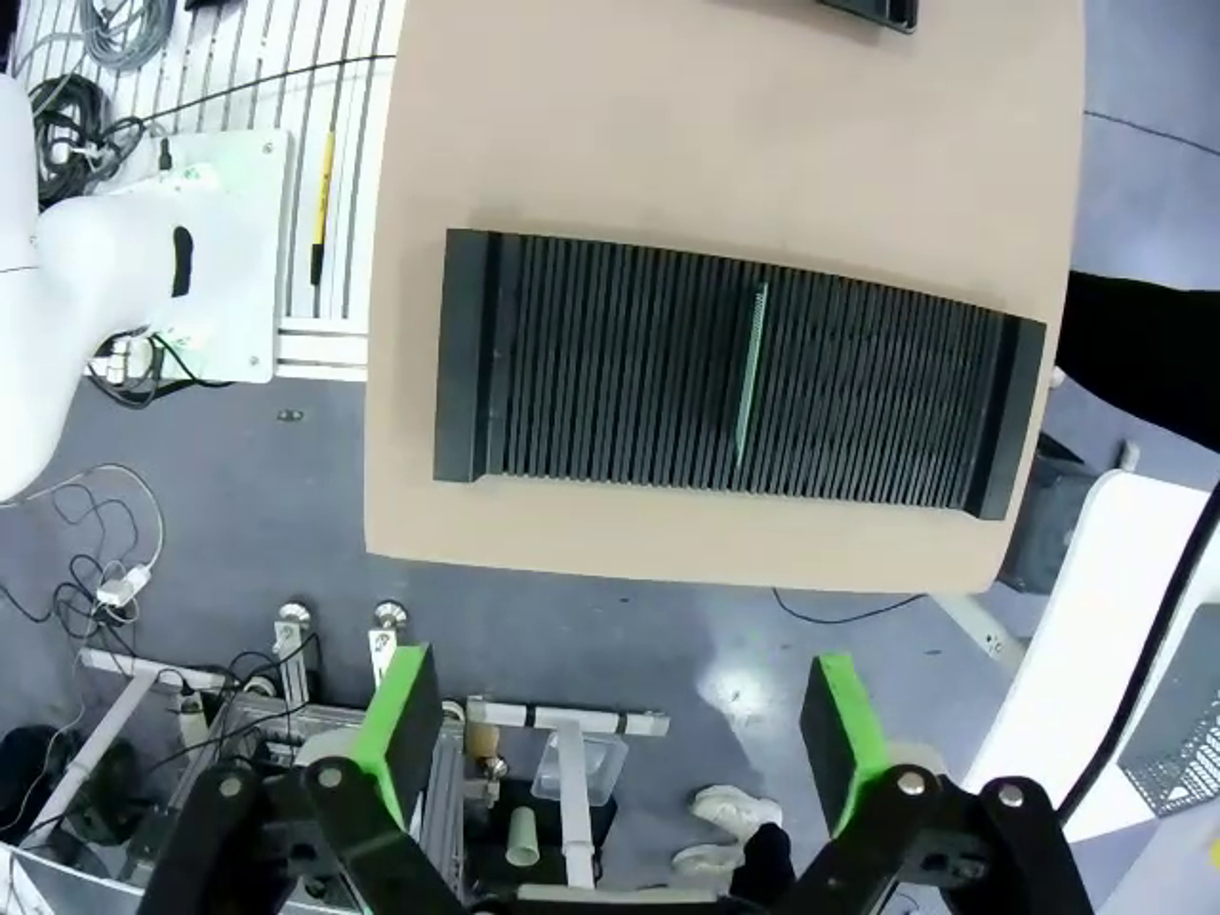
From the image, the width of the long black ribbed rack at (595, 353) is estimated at 17.6 cm.
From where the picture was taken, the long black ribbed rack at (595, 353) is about 48.6 cm away.
